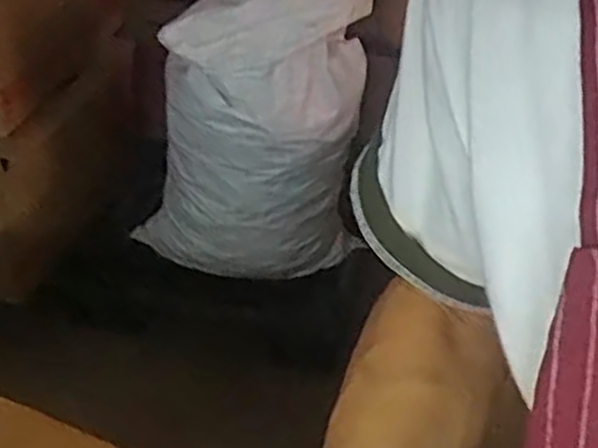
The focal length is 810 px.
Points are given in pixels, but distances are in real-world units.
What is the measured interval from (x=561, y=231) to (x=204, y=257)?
1.466 m

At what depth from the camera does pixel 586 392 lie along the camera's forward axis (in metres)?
0.218

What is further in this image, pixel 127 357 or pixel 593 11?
pixel 127 357

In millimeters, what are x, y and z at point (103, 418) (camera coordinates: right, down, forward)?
(-375, 373, 1578)

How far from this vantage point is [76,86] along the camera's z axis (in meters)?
1.536

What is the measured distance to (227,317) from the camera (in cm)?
175.0

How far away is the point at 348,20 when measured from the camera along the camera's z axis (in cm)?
135.9

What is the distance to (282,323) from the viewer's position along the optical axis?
68.06 inches

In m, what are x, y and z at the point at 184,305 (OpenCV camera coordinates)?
(-0.244, 0.175, 1.749)

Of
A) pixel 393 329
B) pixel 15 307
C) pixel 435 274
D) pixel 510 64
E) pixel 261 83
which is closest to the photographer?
pixel 510 64

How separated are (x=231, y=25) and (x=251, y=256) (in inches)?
21.07

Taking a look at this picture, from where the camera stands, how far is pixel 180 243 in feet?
5.409

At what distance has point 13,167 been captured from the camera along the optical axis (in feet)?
4.831

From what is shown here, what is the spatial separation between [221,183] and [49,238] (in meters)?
0.413

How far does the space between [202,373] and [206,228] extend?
1.138 feet

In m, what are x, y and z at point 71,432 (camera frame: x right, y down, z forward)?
(-0.199, 0.182, 0.720)

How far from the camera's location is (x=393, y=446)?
0.353 metres

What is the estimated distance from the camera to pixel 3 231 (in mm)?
1523

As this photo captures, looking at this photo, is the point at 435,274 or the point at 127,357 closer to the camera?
the point at 435,274

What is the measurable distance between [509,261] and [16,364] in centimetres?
143.8

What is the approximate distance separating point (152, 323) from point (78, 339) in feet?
0.511

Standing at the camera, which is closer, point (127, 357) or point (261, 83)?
point (261, 83)

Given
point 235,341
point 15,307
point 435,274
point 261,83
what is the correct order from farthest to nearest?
1. point 235,341
2. point 15,307
3. point 261,83
4. point 435,274
